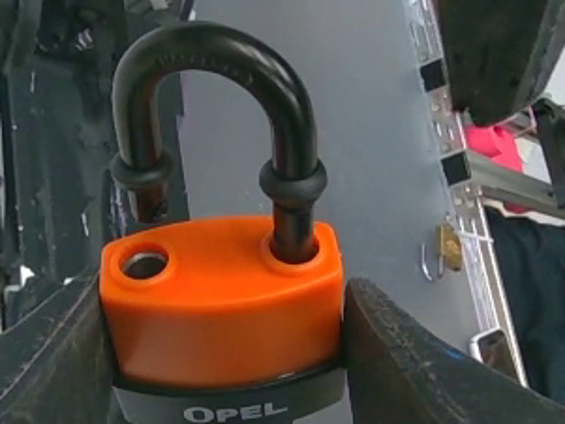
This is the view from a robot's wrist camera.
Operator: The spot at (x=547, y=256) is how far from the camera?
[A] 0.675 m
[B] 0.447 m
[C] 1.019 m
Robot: [C] 1.019 m
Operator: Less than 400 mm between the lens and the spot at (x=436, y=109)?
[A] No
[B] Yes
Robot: [A] No
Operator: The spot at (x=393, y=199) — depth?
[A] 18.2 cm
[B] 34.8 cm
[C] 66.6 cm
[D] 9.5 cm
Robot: [C] 66.6 cm
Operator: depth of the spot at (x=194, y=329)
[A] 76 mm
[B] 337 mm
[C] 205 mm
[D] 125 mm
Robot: [D] 125 mm
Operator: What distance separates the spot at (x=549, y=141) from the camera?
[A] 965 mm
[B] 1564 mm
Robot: [A] 965 mm
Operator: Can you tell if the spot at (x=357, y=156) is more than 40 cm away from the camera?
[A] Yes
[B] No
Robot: [A] Yes
